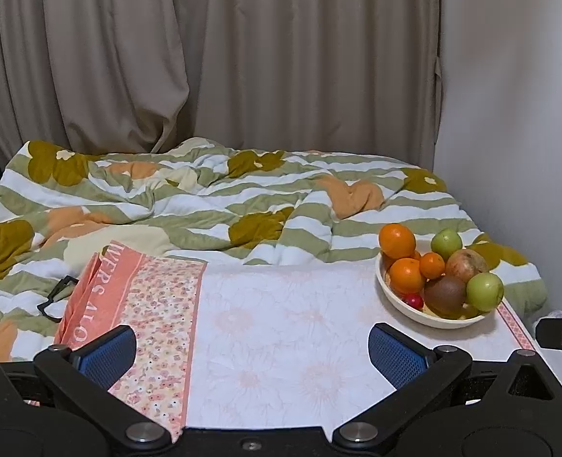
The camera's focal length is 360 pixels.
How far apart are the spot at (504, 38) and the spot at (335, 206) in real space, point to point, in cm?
Around 85.7 centimeters, point to point.
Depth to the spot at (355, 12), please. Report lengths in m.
Close to 1.307 meters.
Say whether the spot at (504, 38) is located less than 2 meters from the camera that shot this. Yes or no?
yes
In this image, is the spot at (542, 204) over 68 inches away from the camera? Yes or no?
no
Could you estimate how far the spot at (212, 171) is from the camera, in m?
1.268 meters from the camera.
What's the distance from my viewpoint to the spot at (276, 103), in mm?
It's roughly 1541 millimeters from the lens.
